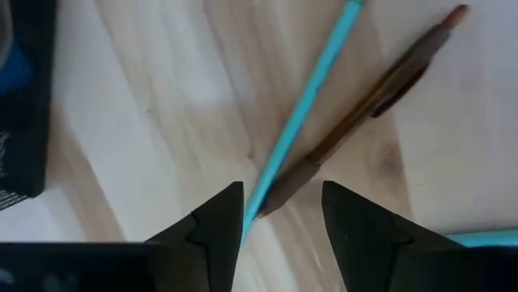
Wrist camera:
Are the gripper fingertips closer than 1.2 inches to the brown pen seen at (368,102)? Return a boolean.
False
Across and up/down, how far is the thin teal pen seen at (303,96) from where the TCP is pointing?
Right 0.5 inches; up 1.3 inches
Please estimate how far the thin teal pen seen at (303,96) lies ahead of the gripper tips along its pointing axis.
1.6 inches
